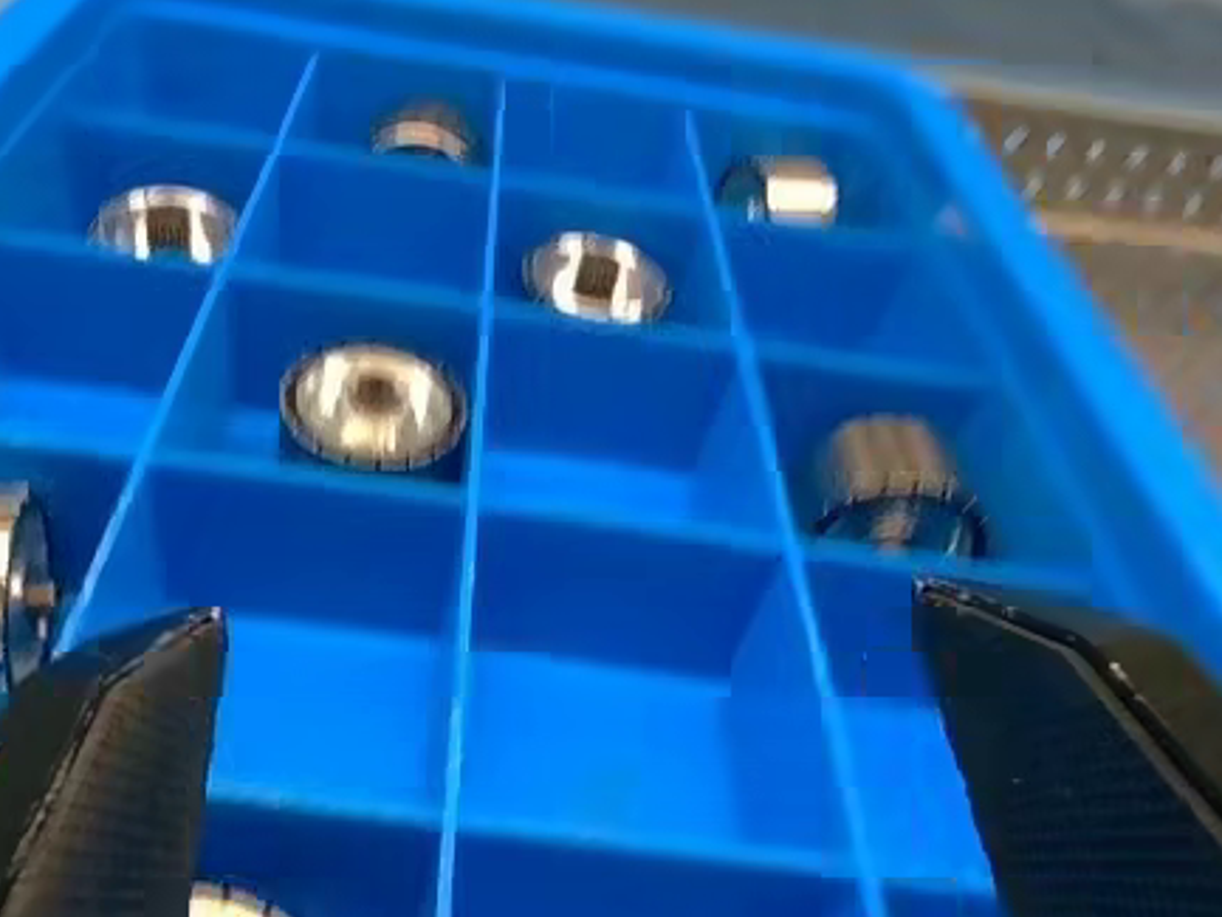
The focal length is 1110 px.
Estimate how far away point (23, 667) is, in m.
0.164
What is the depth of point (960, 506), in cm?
20.0
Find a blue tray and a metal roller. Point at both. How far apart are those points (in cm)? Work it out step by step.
Blue tray: pixel (582, 754), depth ≈ 18.7 cm
Metal roller: pixel (896, 498), depth ≈ 20.1 cm
Offset across the image ≈ 7.3 cm
Depth offset = 20.1 − 18.7 = 1.4 cm
Distance = √(offset across the image² + depth offset²) = √(7.3² + 1.4²) = 7.4 cm
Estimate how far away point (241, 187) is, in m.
0.258
